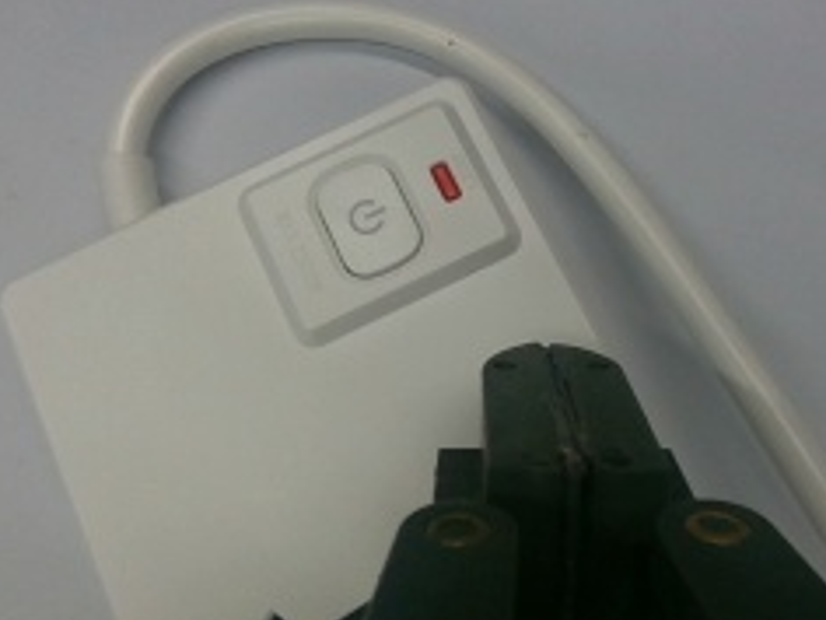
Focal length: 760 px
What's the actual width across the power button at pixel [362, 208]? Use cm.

1.3 cm

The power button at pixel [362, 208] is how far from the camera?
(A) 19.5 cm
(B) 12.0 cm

B

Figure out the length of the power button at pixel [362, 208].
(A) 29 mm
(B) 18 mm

B

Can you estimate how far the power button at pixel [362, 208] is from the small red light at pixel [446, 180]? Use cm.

1.4 cm

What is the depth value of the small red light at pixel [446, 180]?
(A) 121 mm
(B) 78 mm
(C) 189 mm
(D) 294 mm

A

